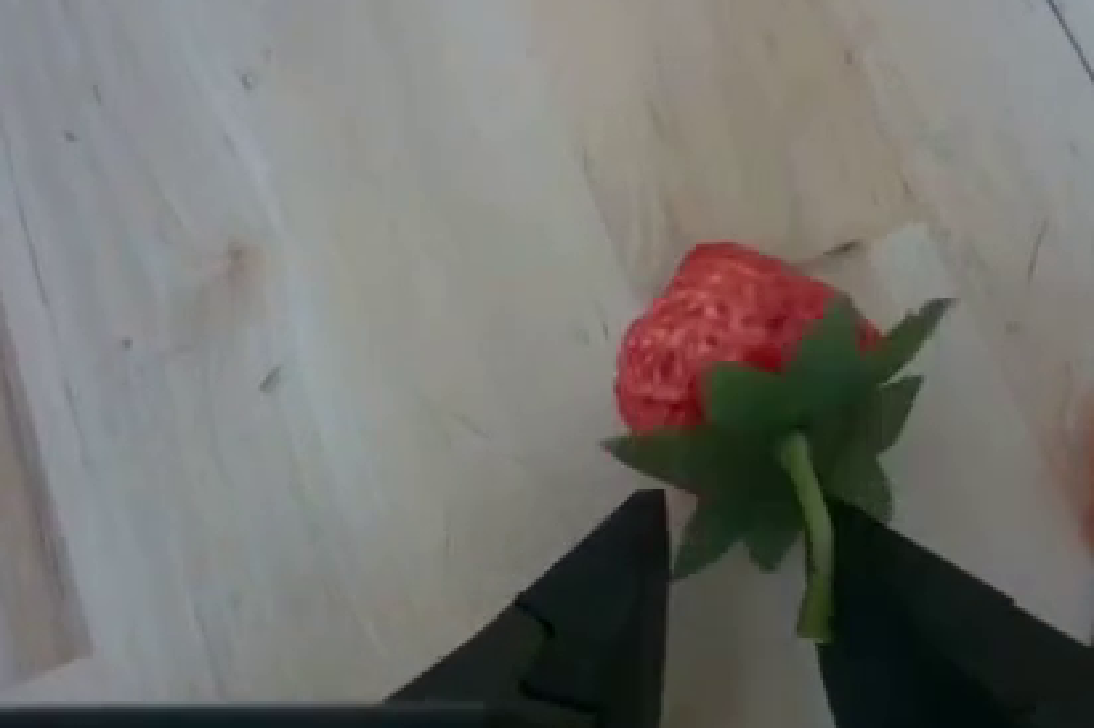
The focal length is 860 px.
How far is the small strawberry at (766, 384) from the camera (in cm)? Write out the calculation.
Physical size ≈ 3.6 cm
Endpoints: (721, 555), (797, 273)
Size in pixels = √((797 - 721)² + (555 - 273)²) = 292 px
Distance from the camera = focal length · physical size / size in pixels = 860 · 3.6 / 292 = 10.6 cm
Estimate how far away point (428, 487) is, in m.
0.119
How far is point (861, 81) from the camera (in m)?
0.132
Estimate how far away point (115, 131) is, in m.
0.131
